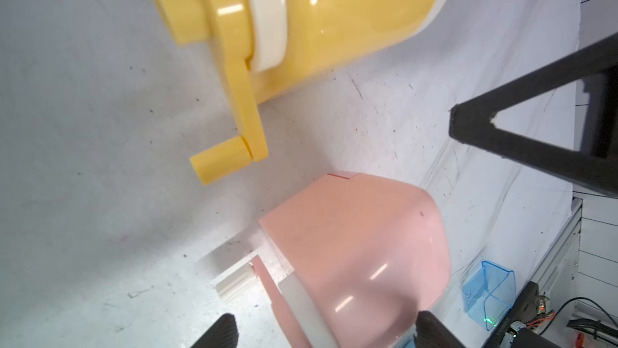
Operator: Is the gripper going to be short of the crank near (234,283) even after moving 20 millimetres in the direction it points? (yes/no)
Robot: Yes.
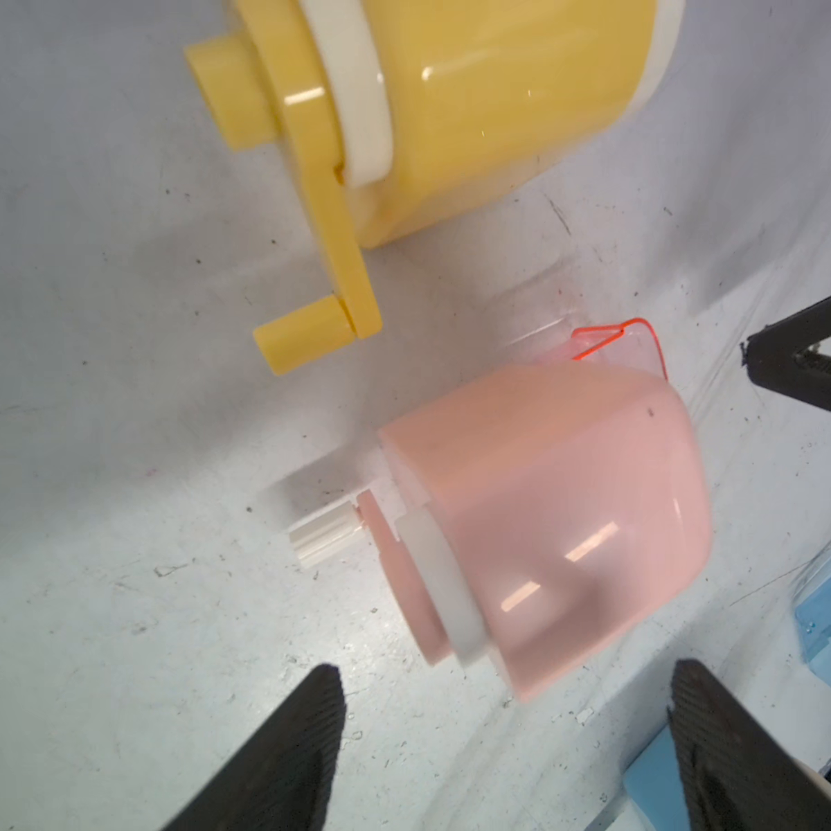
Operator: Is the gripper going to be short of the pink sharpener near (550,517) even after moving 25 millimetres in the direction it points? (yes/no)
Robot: No.
